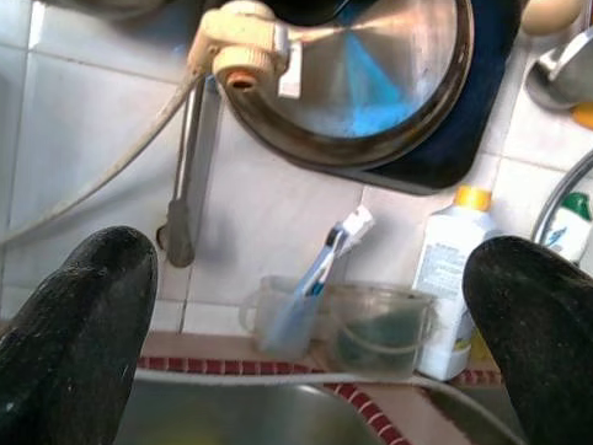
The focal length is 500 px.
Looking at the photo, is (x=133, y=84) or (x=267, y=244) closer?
(x=133, y=84)

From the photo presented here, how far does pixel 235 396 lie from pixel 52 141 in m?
0.309

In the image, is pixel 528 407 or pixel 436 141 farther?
pixel 436 141

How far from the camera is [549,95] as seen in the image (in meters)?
0.613

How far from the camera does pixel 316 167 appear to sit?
0.561 metres

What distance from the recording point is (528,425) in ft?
0.275

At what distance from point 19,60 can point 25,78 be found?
1.6 centimetres

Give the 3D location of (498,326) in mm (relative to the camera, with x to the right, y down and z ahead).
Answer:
(37, 19, 93)

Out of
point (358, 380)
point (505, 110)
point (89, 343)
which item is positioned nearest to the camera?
point (89, 343)

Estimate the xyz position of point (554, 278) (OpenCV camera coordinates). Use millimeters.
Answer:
(41, 9, 80)

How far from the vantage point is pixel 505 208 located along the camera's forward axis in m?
0.676

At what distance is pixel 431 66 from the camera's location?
0.484 metres

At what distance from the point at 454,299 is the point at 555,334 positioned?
1.659 feet

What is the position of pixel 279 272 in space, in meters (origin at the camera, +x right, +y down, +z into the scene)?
(-0.020, 0.058, 0.580)

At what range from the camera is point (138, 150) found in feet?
1.423

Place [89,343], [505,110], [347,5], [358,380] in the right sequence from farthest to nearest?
[505,110]
[358,380]
[347,5]
[89,343]

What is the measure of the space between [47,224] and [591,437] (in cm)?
50.6

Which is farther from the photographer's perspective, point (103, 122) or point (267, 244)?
point (267, 244)

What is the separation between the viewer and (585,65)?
57.9 centimetres

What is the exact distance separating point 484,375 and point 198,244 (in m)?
0.393

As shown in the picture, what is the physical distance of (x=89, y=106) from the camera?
0.474m

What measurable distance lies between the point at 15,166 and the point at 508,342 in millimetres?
490

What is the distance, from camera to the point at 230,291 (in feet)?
1.854
